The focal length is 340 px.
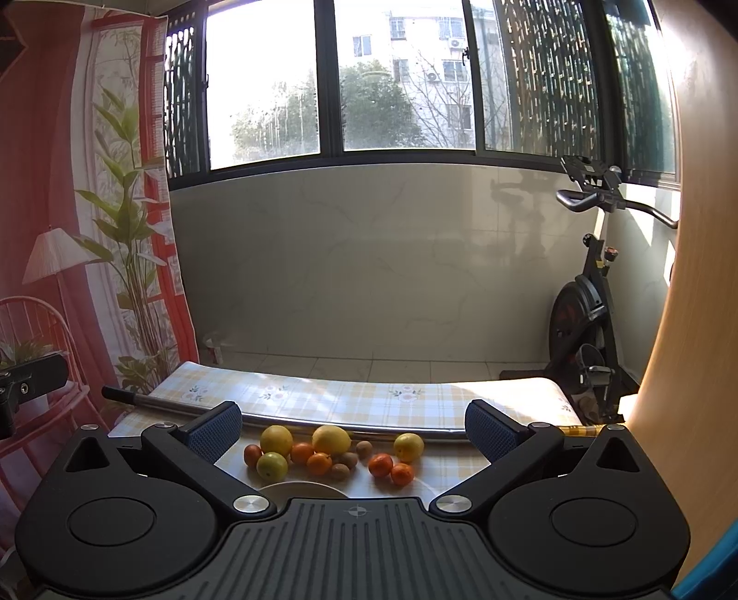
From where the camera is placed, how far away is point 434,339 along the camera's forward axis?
5.597 ft

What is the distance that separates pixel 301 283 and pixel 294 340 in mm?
330

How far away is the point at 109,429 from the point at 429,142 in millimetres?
1800

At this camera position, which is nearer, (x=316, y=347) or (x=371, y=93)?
(x=371, y=93)

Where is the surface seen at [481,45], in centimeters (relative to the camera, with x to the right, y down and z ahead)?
(64.1, -139.5, 122.3)

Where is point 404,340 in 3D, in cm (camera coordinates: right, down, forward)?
(25.9, 9.2, 174.1)

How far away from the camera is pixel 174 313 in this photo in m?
1.157

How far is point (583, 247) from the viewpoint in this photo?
1386mm

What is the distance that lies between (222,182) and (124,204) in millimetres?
801

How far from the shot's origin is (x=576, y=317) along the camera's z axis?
3.804 feet

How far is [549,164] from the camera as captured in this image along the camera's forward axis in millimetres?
1311

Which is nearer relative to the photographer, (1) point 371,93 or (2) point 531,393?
(2) point 531,393

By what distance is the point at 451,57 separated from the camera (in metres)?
1.274

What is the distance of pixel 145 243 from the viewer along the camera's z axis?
1.001 meters

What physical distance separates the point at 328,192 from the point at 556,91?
1359 millimetres

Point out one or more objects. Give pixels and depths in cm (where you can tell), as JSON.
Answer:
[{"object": "wooden panel", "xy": [692, 277]}, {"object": "greenish fruit", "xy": [271, 465], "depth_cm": 47.9}, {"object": "lone lemon", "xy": [408, 447], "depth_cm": 50.6}, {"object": "metal rod", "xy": [295, 423], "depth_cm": 58.8}, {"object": "exercise bike", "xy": [581, 314], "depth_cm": 111.5}, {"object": "checked tablecloth", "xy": [323, 397], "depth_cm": 71.0}]

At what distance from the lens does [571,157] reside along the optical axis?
1.042m

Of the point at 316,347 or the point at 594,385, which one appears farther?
the point at 316,347
